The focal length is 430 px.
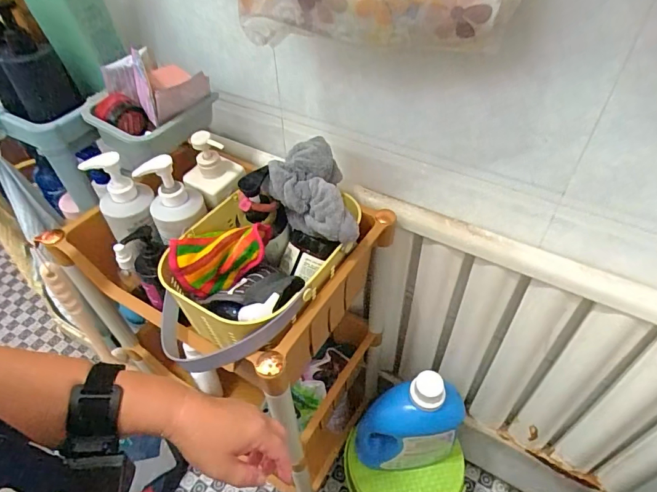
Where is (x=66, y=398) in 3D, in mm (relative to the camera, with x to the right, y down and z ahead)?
(-204, 119, 332)

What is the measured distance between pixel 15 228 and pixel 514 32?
3.062 feet

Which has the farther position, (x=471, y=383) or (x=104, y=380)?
(x=471, y=383)

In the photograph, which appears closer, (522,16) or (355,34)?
(522,16)

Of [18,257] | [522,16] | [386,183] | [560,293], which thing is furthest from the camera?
[18,257]

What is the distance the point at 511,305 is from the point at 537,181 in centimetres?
22.0

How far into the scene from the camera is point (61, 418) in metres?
0.33

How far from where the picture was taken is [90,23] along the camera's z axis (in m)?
0.60

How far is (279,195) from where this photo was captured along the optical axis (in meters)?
0.56

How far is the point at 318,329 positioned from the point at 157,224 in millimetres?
276

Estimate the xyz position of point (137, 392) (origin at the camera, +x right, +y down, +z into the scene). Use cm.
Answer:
(-15.8, 12.1, 35.2)

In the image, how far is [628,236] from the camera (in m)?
0.54

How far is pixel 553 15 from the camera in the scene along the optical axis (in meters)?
0.41

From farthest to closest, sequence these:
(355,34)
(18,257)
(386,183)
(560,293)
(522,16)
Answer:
(18,257)
(386,183)
(560,293)
(355,34)
(522,16)

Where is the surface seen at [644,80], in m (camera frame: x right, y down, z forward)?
(0.321, -0.169, 0.434)

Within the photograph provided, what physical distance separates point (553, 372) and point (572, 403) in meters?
0.07

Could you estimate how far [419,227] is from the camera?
65.1 cm

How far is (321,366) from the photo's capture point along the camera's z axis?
858 millimetres

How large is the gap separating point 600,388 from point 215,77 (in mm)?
850

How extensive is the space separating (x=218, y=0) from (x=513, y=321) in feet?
2.24

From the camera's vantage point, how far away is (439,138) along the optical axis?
594 mm

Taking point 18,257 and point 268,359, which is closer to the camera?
point 268,359

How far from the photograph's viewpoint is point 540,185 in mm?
565
